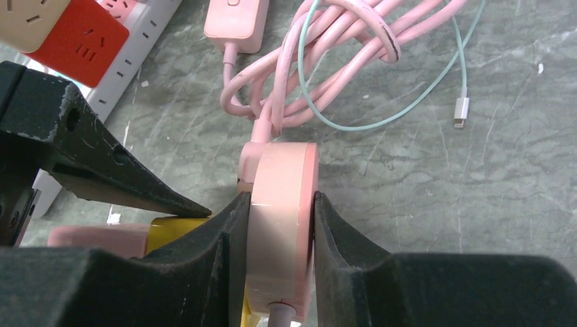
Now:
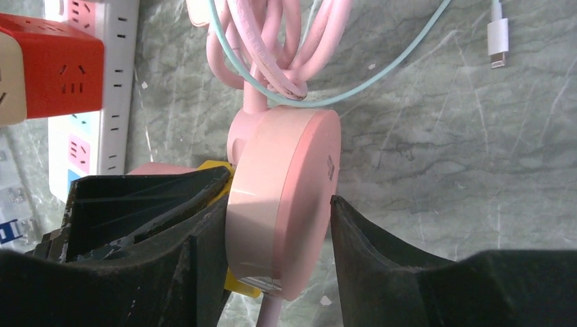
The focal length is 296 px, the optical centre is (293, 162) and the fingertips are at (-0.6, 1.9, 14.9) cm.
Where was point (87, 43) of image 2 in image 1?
[118, 24]
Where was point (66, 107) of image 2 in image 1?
[69, 67]
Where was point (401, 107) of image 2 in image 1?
[385, 128]
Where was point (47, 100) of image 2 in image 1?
[60, 49]
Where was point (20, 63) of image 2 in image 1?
[65, 4]
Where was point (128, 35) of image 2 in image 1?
[151, 37]
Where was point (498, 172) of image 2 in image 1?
[456, 182]
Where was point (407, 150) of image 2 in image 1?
[389, 161]
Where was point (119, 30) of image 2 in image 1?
[146, 30]
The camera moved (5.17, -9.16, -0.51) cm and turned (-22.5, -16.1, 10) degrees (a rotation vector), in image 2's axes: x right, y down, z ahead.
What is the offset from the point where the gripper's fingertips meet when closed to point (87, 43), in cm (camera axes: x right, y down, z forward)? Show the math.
Match in image 1: (118, 24)
Lens distortion: small
With the camera's turn undone = (118, 24) rotated by (22.5, 16.1, -10) degrees = (153, -87)
Shift in y = -87 - 43 = -130 px
Pixels from centre = -87 - 162 = -249 px
Depth = (focal length * move down - pixels from centre * move ahead) / shift = (296 * (-9.16) - (-249) * (-0.51)) / (-130) = (-2711.36 - 126.99) / (-130) = -2838.35 / (-130) = 21.8 cm
Right of the camera: about -15.4 cm
Down from the camera: about -8.9 cm
Offset = (right, down, depth) - fingertips = (-15.4, -8.9, 21.8) - (-0.6, 1.9, 14.9) = (-14.8, -10.8, 6.9) cm
Between the fingers? no
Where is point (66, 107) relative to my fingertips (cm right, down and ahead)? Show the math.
Match in image 1: (69, 67)
Lens distortion: small
With the camera's turn undone = (69, 67) rotated by (22.5, 16.1, -10) degrees = (130, -17)
Shift in y = -17 - 107 = -124 px
Pixels from centre = -17 - 162 = -179 px
Depth = (focal length * move down - pixels from centre * move ahead) / shift = (296 * (-9.16) - (-179) * (-0.51)) / (-124) = (-2711.36 - 91.29) / (-124) = -2802.65 / (-124) = 22.6 cm
Right of the camera: about -17.6 cm
Down from the camera: about -4.2 cm
Offset = (right, down, depth) - fingertips = (-17.6, -4.2, 22.6) - (-0.6, 1.9, 14.9) = (-17.0, -6.1, 7.7) cm
Between the fingers? no
